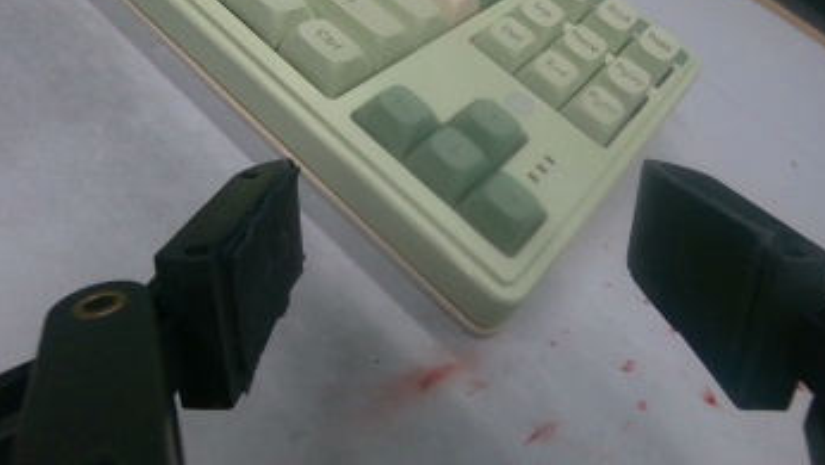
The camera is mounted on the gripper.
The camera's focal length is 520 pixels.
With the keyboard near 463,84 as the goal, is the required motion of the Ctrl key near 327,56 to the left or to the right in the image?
right
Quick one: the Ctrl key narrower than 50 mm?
yes
